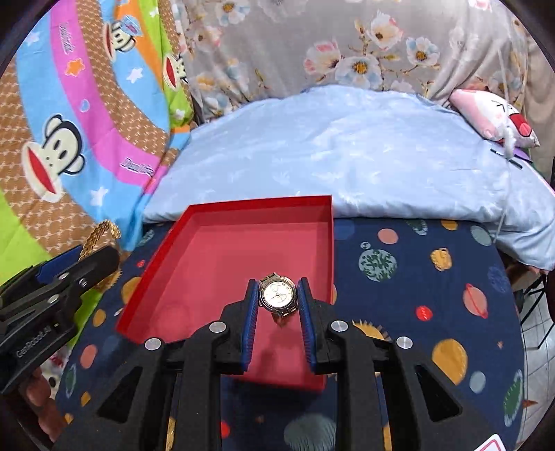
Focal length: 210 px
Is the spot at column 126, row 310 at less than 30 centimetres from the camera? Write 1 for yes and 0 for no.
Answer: 1
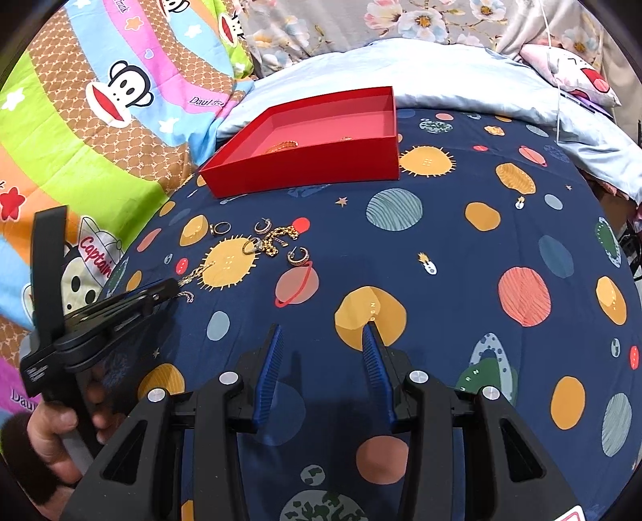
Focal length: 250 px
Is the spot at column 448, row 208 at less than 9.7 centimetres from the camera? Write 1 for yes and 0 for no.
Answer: 0
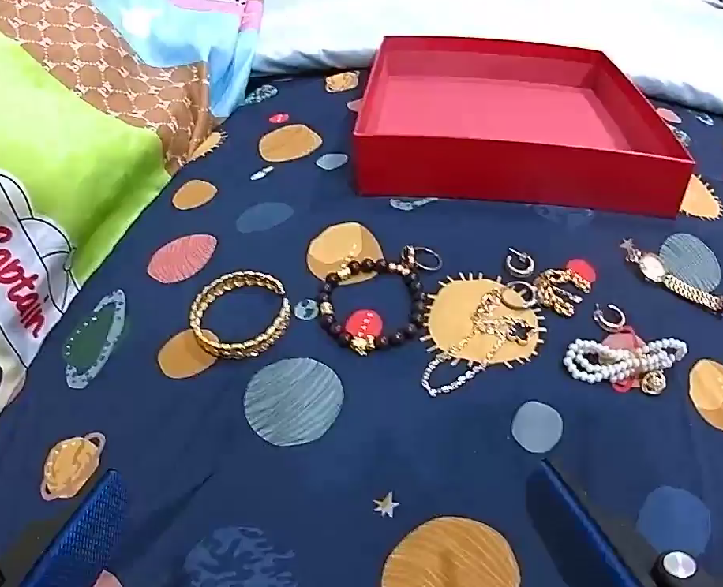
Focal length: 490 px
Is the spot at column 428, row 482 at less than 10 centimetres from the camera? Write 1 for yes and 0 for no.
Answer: 0
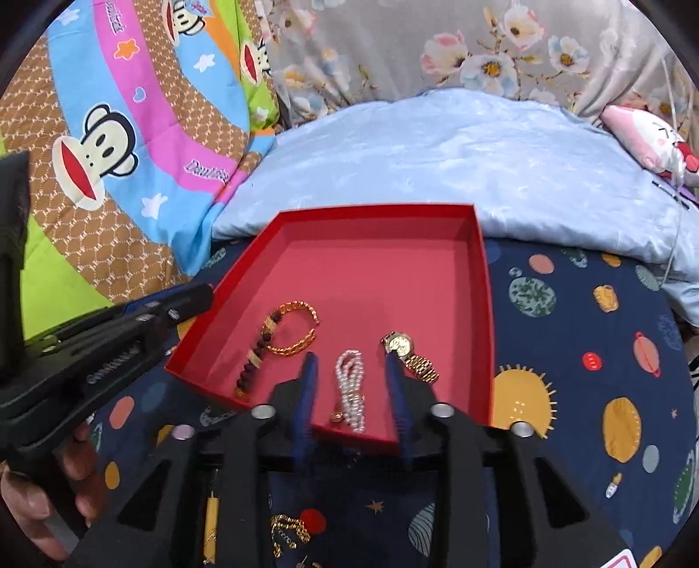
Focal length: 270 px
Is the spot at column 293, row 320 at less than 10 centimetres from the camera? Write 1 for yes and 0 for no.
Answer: 0
